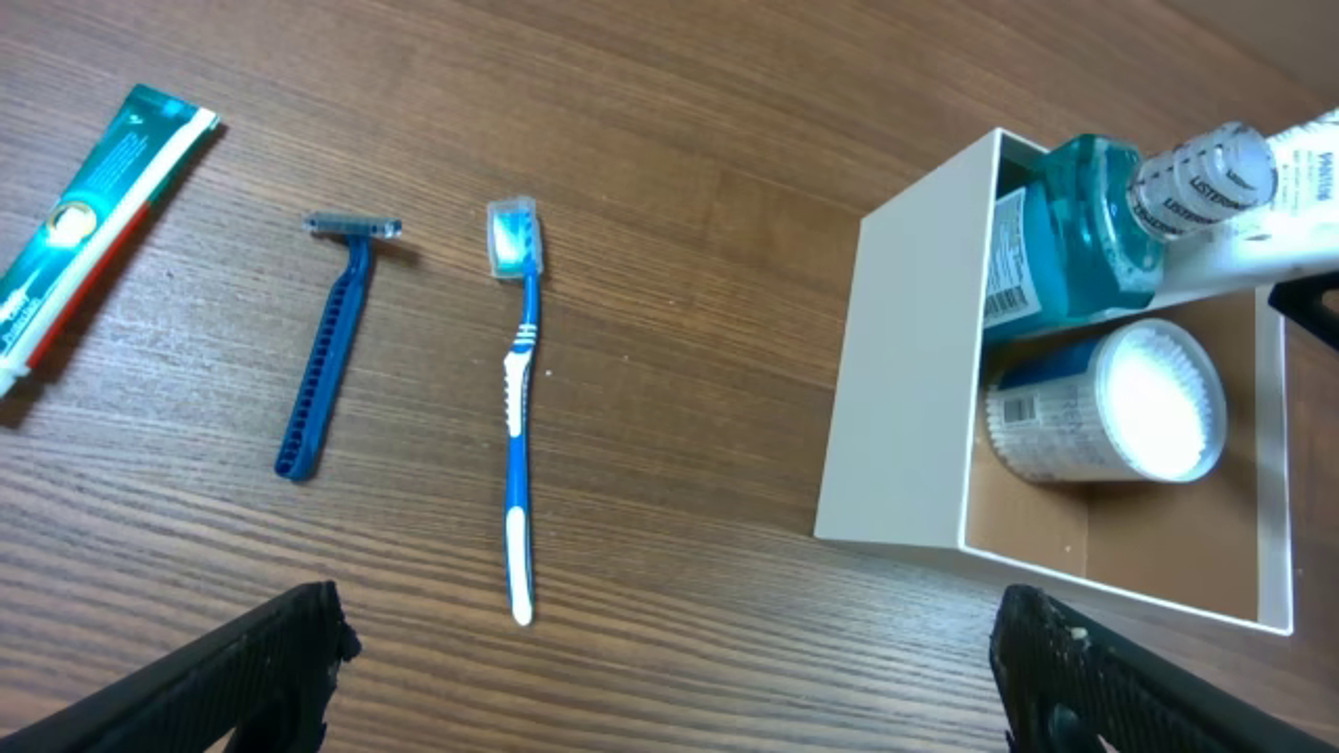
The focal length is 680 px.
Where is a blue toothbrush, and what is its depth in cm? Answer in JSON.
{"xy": [513, 216], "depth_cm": 30.8}
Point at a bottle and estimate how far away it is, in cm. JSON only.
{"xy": [1103, 206], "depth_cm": 26.0}
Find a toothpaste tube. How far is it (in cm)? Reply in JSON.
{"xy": [160, 126], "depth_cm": 27.2}
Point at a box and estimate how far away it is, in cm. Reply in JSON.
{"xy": [1178, 546], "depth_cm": 34.5}
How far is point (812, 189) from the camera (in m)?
0.381
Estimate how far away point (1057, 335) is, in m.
0.363
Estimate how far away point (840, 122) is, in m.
0.397
